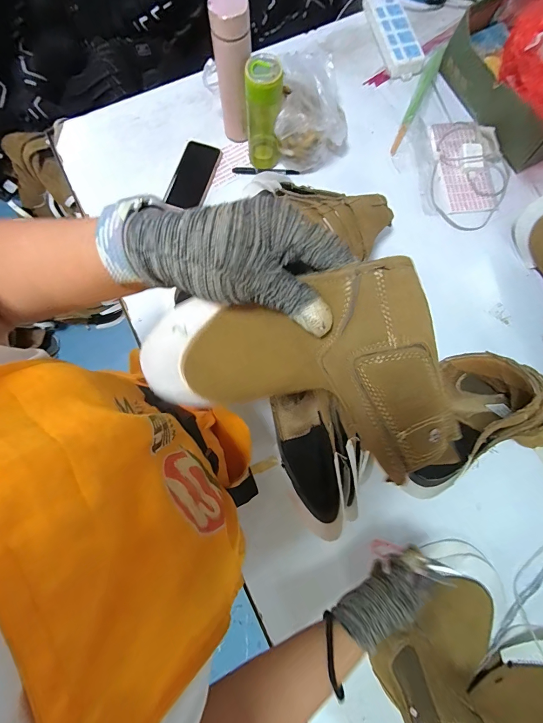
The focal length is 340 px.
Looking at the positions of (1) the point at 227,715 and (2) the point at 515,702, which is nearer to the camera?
(1) the point at 227,715

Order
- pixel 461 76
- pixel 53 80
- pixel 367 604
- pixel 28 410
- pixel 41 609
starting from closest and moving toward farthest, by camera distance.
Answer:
pixel 41 609
pixel 28 410
pixel 367 604
pixel 461 76
pixel 53 80

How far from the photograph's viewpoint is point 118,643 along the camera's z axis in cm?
18.0

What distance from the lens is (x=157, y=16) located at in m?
1.258

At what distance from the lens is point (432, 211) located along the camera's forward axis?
0.726 m

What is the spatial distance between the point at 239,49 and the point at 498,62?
56.4 centimetres

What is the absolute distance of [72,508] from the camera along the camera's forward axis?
192 millimetres

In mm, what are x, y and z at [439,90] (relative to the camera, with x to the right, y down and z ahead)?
(398, -643, 798)

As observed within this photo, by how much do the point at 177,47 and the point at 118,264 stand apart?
1.634 m

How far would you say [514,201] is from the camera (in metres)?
0.736

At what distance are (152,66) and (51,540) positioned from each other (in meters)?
1.622

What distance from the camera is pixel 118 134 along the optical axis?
762 mm

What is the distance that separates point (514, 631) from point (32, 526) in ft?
2.447

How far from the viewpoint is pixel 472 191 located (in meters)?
0.737

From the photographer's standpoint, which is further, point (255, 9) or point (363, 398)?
point (255, 9)

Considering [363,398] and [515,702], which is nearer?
[363,398]

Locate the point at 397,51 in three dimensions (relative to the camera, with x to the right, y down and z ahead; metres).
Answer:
(0.298, -0.737, 0.800)

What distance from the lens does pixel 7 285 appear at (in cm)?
26.9

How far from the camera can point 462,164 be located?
736 millimetres

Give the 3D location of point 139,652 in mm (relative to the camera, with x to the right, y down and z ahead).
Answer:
(-74, 163, 188)

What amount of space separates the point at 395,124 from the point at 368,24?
28.7cm

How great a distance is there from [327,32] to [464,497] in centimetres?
112.4

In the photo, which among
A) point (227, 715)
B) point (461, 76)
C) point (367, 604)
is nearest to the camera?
point (227, 715)
